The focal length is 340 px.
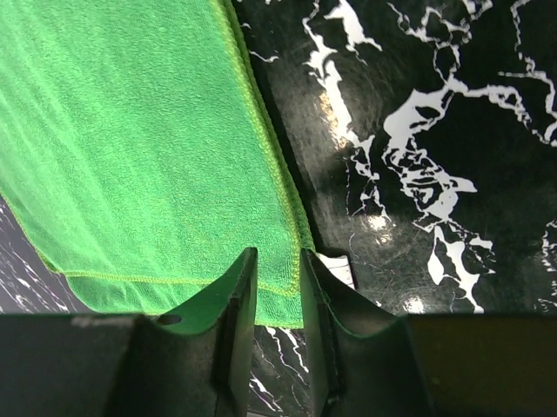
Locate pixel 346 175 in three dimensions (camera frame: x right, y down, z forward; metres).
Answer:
(0.028, -0.016, 0.147)

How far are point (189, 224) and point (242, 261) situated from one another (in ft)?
0.289

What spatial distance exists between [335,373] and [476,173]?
0.311 feet

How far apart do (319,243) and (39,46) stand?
197mm

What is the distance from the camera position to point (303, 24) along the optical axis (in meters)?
0.125

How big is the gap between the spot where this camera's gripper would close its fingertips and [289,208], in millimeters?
26

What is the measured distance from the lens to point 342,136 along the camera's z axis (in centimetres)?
13.9

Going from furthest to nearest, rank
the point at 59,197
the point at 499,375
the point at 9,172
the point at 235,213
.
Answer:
1. the point at 9,172
2. the point at 59,197
3. the point at 235,213
4. the point at 499,375

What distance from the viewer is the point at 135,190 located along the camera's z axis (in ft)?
0.713

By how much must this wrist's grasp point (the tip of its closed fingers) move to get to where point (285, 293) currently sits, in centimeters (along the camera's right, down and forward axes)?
(0.4, 2.8, 4.9)

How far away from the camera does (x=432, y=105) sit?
0.118 meters

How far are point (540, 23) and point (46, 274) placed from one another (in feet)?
1.553

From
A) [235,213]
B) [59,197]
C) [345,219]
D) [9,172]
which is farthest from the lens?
[9,172]

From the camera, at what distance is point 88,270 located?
303 mm

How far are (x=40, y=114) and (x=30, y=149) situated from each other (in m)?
0.046

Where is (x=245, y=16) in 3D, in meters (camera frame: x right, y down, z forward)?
(-0.014, -0.077, 0.133)

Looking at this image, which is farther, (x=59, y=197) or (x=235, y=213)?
(x=59, y=197)

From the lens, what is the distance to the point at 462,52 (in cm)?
10.6

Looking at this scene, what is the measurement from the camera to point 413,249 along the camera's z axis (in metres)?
0.150

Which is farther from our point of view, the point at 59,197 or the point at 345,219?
the point at 59,197

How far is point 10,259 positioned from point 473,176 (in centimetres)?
51.8

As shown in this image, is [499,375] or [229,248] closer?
[499,375]

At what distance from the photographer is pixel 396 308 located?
172mm

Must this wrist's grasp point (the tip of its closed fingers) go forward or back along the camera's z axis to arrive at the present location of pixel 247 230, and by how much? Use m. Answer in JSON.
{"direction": "forward", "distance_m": 0.035}

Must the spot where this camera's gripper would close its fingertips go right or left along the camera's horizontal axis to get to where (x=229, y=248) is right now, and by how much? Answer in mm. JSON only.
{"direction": "left", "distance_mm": 29}

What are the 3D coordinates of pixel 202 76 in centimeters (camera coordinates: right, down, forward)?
(-3.5, -6.0, 14.9)

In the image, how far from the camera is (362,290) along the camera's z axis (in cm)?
17.6
